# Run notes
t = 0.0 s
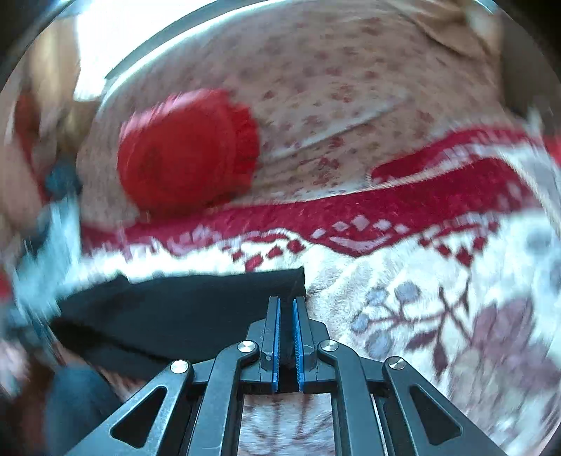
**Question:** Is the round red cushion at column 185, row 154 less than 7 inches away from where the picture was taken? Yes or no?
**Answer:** No

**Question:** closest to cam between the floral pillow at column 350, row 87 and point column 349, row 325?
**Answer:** The nearer one is point column 349, row 325.

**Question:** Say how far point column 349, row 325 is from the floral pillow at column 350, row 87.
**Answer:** I'd say 19.8 inches.

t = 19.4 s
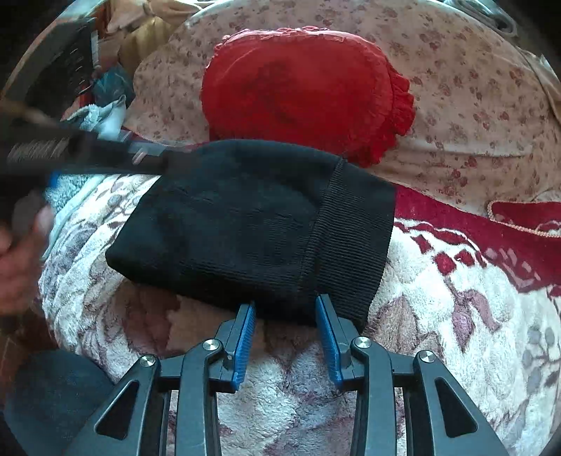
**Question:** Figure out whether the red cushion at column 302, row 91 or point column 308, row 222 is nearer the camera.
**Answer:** The closer one is point column 308, row 222.

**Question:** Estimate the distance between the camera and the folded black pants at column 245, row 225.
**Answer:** The folded black pants at column 245, row 225 sit about 5.5 inches away.

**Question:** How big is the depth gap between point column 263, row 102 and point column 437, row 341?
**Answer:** It's 7.8 inches deeper.

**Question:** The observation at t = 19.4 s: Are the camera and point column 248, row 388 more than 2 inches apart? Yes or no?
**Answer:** Yes

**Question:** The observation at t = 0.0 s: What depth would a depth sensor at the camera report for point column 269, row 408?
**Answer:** 6.1 inches, roughly.

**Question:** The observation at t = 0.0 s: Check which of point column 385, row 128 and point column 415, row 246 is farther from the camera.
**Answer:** I'd go with point column 385, row 128.

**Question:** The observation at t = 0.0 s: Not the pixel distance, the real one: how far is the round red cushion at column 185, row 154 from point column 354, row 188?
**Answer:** Somewhere around 14.5 inches.

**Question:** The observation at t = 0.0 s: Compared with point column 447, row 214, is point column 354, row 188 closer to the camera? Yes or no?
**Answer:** No

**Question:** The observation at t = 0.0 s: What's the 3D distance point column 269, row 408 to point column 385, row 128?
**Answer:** Best guess: 20.5 inches.

